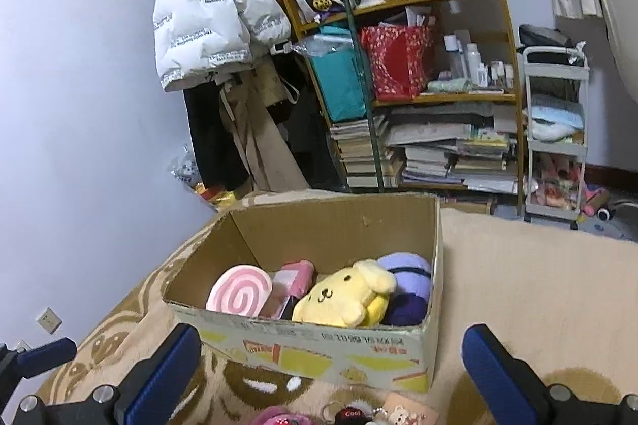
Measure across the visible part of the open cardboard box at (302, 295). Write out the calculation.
Actual span: about 17.6 cm
Endpoints: (295, 374), (312, 199)
Span in the image = sqrt((312 - 295)^2 + (374 - 199)^2) = 176 px
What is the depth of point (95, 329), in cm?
46.7
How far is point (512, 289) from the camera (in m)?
0.29
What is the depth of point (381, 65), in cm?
87.1
